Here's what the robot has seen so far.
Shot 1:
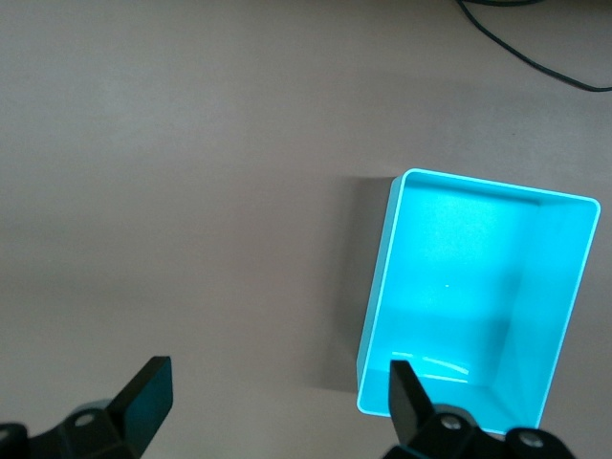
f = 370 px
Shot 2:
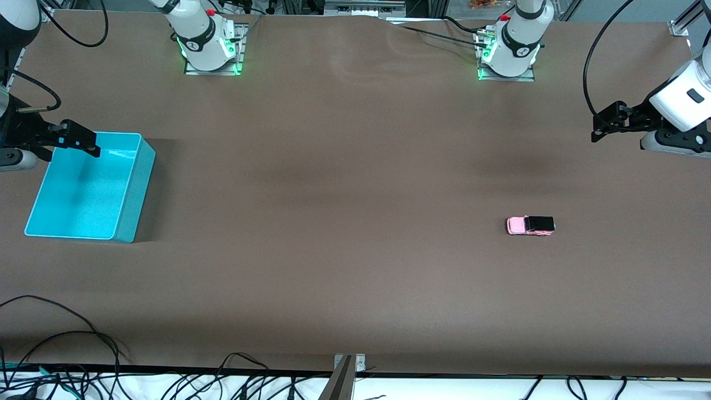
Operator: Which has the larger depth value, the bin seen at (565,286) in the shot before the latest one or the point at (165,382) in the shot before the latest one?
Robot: the bin seen at (565,286) in the shot before the latest one
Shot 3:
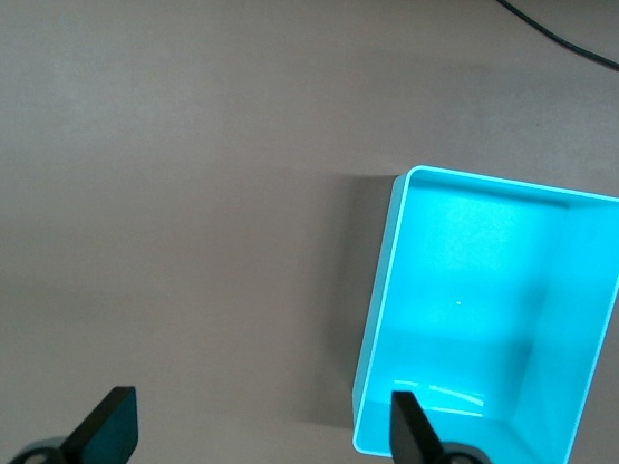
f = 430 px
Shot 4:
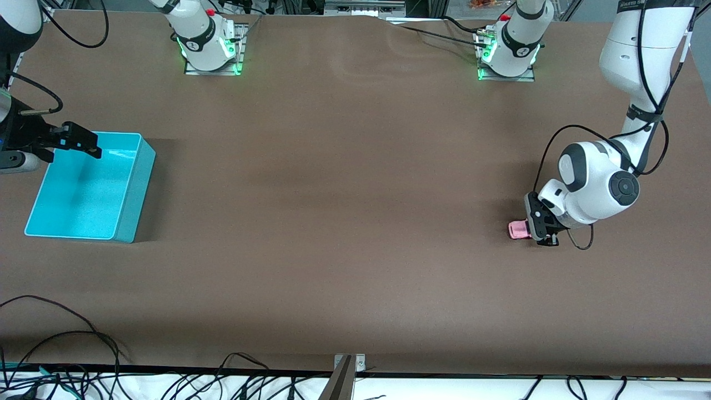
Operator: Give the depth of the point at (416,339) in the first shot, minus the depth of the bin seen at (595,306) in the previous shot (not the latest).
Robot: 0.103 m
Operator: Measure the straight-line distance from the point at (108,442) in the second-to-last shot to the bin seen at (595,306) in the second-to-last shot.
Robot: about 0.500 m
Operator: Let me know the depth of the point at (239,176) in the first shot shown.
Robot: about 0.536 m
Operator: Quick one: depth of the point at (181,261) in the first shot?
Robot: about 0.556 m
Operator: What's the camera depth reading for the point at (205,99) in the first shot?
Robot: about 0.520 m
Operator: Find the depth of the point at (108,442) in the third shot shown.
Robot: about 0.124 m
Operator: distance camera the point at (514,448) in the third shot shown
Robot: about 0.515 m
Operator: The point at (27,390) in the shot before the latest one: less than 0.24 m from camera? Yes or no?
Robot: no
